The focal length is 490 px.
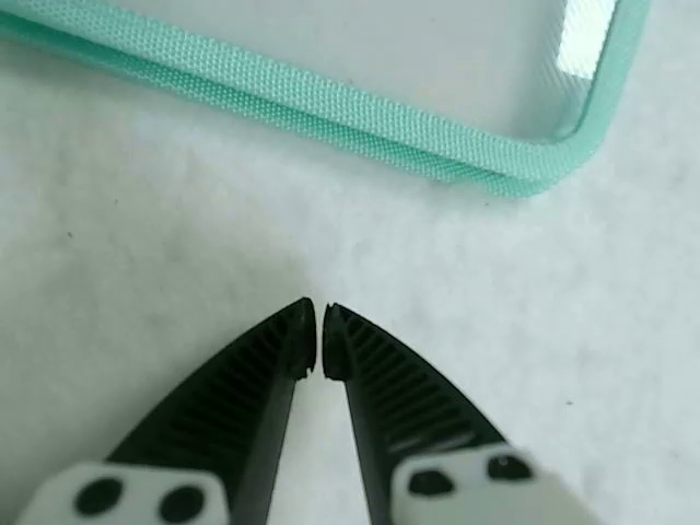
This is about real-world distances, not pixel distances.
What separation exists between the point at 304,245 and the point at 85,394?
0.248ft

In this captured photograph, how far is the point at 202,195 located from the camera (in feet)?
0.49

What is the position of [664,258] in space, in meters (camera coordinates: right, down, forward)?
(0.104, -0.001, 0.170)

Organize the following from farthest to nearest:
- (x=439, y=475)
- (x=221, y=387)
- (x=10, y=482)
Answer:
(x=10, y=482), (x=221, y=387), (x=439, y=475)

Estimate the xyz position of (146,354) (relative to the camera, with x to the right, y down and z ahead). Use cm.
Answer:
(-6.3, 2.7, 14.5)

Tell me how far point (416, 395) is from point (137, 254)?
0.313 ft

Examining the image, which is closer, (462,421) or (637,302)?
(462,421)

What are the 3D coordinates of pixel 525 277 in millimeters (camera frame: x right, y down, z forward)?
(54, 5, 163)

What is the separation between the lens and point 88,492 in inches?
2.80

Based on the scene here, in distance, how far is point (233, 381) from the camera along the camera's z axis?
0.344 ft

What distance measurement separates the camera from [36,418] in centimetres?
13.8

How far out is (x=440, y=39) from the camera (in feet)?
0.52

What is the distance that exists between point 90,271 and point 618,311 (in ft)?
0.55

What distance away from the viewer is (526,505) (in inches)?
2.82

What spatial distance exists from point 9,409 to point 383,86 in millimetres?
145

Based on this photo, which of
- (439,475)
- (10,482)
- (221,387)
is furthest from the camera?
(10,482)

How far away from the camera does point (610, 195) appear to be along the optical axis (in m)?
0.17

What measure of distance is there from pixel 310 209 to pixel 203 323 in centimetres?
4.6

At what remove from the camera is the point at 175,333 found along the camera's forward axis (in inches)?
5.66

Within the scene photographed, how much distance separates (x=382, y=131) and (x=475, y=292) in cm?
5.9

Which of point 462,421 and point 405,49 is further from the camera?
point 405,49

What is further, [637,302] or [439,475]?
[637,302]

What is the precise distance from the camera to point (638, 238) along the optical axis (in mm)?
169
